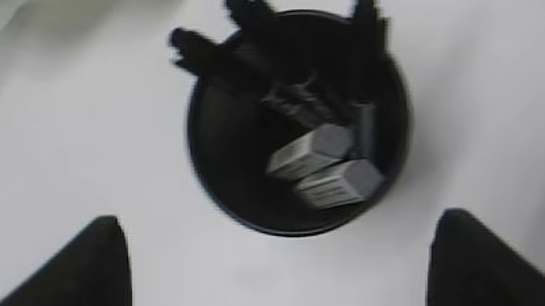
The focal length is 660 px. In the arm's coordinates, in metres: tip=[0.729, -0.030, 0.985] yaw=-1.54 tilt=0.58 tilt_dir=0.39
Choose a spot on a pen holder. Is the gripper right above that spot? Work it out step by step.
Pen holder: at (234, 134)
Going straight down, the gripper lands at: (369, 222)
Offset right in the picture ≈ -0.052 m
Offset up in the picture ≈ 0.040 m
Picture right, in the arm's axes = (cos(yaw), sin(yaw)) = (cos(-1.54), sin(-1.54)) = (0.031, -1.000)
Picture up, in the arm's axes = (-sin(yaw), cos(yaw)) = (1.000, 0.031)
Move = offset right * picture right + offset up * picture up = -0.052 * (0.031, -1.000) + 0.040 * (1.000, 0.031) = (0.038, 0.053) m
Goal = tip + move = (0.729, -0.030) + (0.038, 0.053) = (0.767, 0.023) m
Length of the move = sqrt(0.038^2 + 0.053^2) = 0.065 m
Lined up (within 0.02 m)? 0.065 >= 0.02, so no
